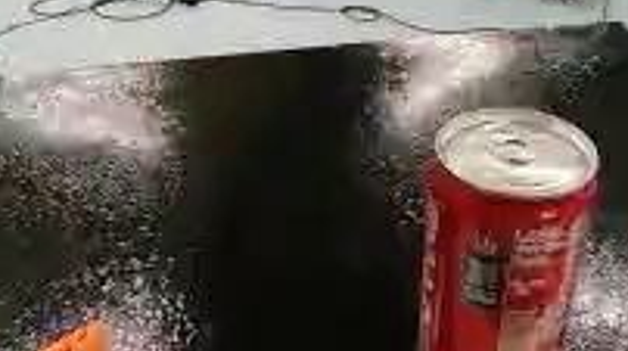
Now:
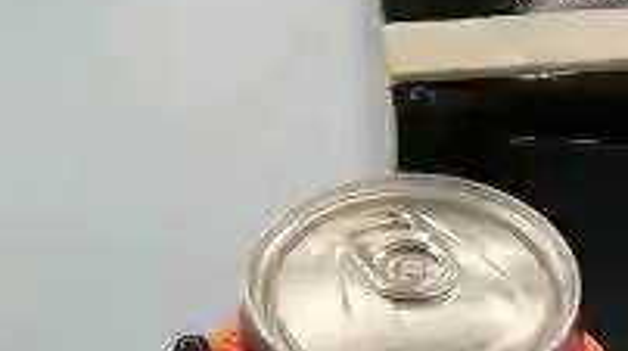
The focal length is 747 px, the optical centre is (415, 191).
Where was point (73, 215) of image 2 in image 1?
out of view
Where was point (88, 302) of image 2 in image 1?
out of view
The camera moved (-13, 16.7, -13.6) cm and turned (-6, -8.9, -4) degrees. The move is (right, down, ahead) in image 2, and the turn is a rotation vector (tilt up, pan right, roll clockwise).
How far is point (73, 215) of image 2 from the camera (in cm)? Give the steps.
Match in image 1: out of view, so can't triangulate
Depth ≈ 141.6 cm
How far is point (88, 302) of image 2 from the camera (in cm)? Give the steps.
Match in image 1: out of view, so can't triangulate
Depth ≈ 125.1 cm
